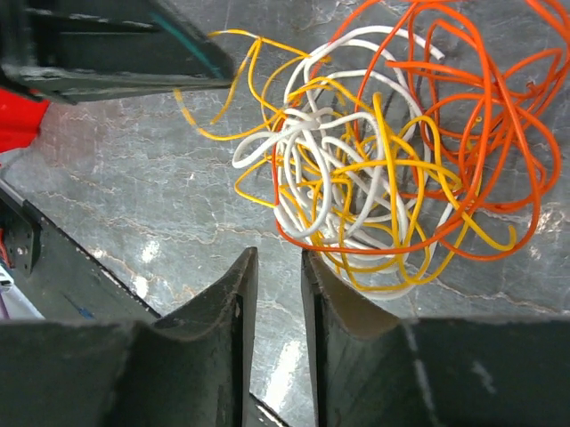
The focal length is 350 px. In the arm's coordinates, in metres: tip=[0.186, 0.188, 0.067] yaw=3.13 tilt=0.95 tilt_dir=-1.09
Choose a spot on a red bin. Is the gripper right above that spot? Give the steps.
Red bin: at (20, 115)
Where the gripper would land: (333, 238)
Gap right in the image ~ -0.325 m
Gap up in the image ~ 0.103 m
Image right, in the arm's axes = (cos(yaw), sin(yaw)) = (cos(3.13), sin(3.13)) = (-1.000, 0.012)
Image up, in the arm's axes = (-sin(yaw), cos(yaw)) = (-0.012, -1.000)
Move = gap right * image right + gap up * image up = -0.325 * (-1.000, 0.012) + 0.103 * (-0.012, -1.000) = (0.324, -0.107) m
New position = tip + move = (0.186, 0.188) + (0.324, -0.107) = (0.510, 0.081) m
Length of the move = sqrt(0.324**2 + (-0.107)**2) = 0.341 m
Lined up (within 0.02 m)? 0.341 >= 0.02, so no
